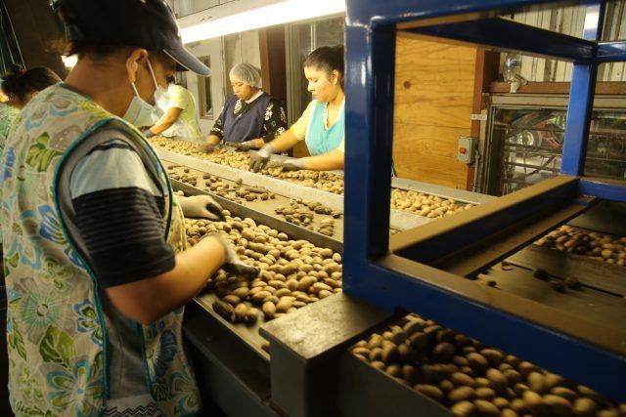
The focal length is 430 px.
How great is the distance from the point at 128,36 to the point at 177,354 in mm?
896

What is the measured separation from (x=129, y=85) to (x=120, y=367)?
757 mm

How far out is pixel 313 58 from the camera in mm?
3129

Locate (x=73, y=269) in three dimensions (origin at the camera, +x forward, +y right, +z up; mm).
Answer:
(1077, -596, -151)

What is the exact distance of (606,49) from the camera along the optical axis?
169cm

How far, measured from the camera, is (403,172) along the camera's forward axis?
542 cm

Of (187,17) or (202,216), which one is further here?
(187,17)

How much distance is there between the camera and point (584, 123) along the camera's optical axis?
1.86m

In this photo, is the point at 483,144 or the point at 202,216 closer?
the point at 202,216

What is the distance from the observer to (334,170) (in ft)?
10.9

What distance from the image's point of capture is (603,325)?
717 mm

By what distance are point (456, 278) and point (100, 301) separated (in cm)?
86

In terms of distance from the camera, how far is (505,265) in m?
1.49

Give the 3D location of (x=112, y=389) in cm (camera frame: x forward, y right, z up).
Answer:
(115, -53, -48)

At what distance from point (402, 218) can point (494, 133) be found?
2762 millimetres

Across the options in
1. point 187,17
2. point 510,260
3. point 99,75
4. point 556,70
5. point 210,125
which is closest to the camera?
point 99,75

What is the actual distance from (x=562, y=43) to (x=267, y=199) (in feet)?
5.69

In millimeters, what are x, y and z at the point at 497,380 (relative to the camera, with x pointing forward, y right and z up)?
(936, 399, -373)

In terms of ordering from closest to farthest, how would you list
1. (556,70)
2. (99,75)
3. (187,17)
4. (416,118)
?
1. (99,75)
2. (187,17)
3. (556,70)
4. (416,118)

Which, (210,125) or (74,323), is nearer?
(74,323)

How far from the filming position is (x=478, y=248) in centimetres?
126

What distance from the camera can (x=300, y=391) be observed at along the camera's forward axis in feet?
2.70

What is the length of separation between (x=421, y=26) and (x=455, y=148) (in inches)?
162
